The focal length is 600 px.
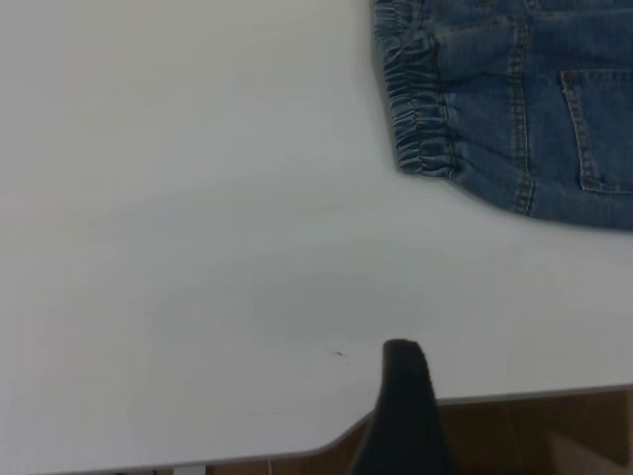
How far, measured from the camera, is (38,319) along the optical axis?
40.3 centimetres

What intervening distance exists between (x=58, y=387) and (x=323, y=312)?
0.175 m

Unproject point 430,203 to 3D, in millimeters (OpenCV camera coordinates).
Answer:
(78, -30, 440)

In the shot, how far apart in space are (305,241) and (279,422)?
123 millimetres

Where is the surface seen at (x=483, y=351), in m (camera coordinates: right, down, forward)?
(0.106, 0.071, 0.403)

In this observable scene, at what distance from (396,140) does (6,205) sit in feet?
0.923

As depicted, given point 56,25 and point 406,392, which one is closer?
point 406,392

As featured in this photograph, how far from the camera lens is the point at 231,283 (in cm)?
41.5

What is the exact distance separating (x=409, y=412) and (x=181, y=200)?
14.24 inches

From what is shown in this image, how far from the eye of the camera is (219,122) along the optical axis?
458 mm

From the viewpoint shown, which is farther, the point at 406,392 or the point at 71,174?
the point at 71,174

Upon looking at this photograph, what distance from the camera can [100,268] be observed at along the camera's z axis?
0.416 meters

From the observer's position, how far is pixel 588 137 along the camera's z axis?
444 millimetres

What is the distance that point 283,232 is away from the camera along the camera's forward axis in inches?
16.88

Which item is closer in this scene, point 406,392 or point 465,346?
point 406,392

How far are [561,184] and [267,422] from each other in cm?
26.1

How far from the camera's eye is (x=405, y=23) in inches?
18.33

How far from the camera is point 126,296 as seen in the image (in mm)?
410

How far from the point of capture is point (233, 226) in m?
0.429

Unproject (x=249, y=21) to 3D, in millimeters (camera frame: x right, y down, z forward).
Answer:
(-59, -179, 487)

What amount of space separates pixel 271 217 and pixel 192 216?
2.20 inches
